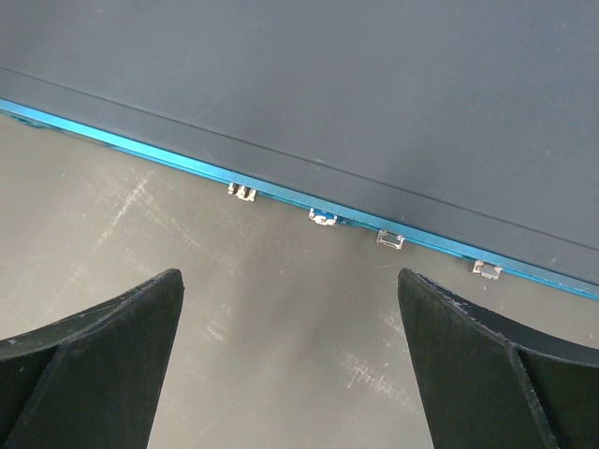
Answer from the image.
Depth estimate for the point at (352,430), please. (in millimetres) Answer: 208 mm
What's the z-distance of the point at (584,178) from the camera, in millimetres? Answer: 172 mm
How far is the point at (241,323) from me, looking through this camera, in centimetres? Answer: 21.5 cm
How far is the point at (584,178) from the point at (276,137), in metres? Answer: 0.148 m
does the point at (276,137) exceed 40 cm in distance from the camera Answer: no
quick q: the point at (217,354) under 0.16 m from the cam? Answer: no
